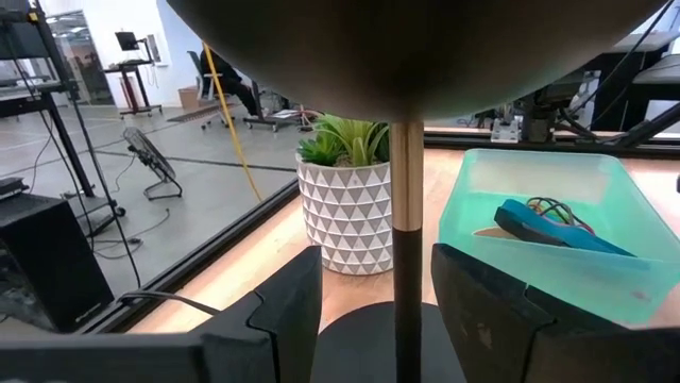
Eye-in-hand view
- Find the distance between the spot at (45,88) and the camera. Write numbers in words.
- one hundred eighty-nine centimetres
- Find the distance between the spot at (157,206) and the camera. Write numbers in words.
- two hundred fifty centimetres
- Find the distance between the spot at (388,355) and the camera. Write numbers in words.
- twenty-four centimetres
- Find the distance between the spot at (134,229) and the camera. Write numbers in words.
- two hundred twenty-three centimetres
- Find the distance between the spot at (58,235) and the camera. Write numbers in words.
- one hundred forty-four centimetres
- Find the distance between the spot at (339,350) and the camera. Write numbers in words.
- twenty-five centimetres
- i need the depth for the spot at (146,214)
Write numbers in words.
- two hundred forty-one centimetres
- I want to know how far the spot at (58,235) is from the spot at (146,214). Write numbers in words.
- ninety-nine centimetres
